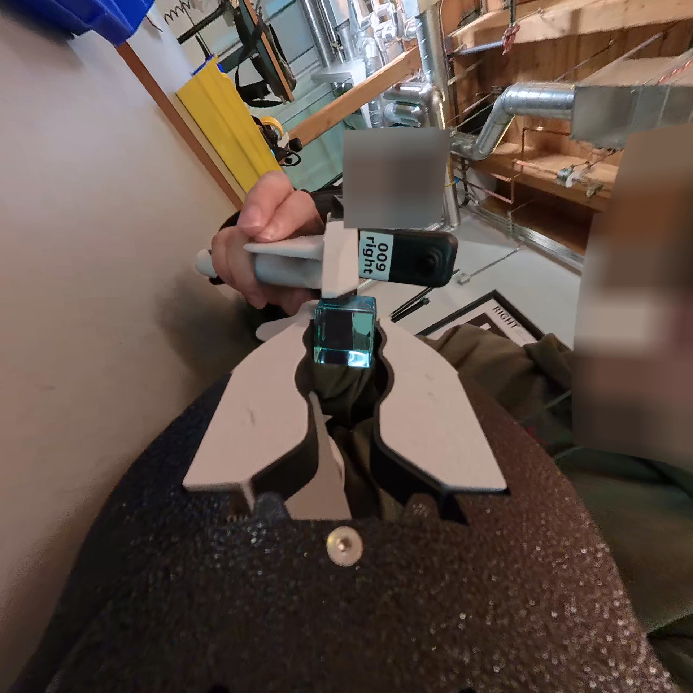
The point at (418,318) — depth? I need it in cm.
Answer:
358.9 cm
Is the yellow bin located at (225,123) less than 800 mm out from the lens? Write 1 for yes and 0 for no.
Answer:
1
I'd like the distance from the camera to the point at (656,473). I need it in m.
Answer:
0.298 m
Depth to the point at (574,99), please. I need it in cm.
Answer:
182.0 cm
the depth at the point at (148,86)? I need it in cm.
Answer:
44.7 cm
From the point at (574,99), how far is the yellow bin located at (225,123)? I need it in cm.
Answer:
234.5 cm
